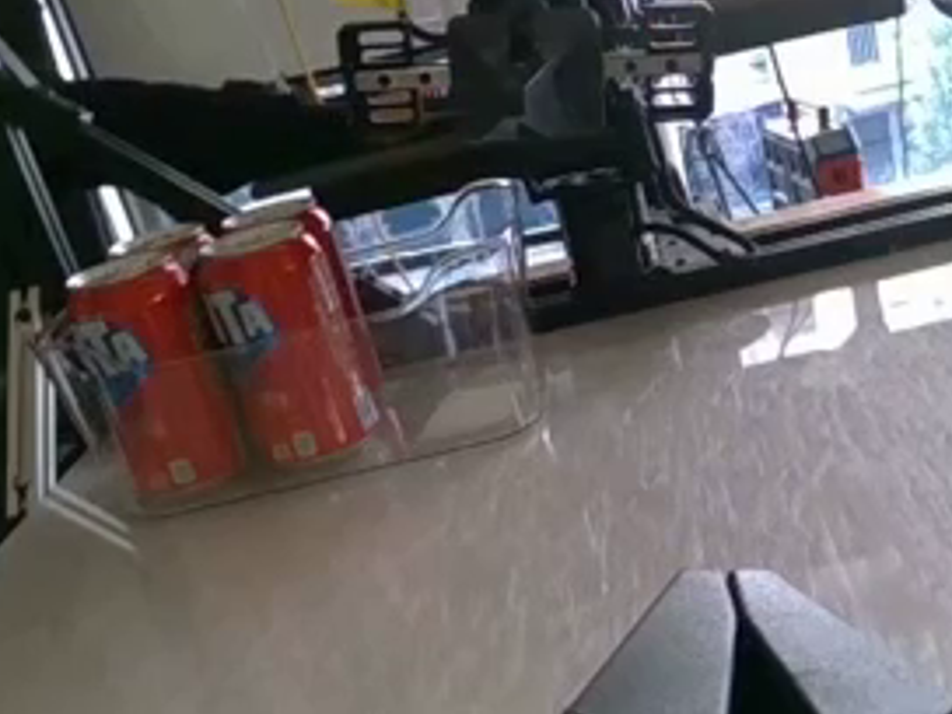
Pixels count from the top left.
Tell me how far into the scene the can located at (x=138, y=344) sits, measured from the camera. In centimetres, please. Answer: Roughly 58.6 centimetres
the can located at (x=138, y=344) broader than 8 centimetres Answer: Nope
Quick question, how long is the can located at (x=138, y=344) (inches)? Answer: Roughly 5.0 inches
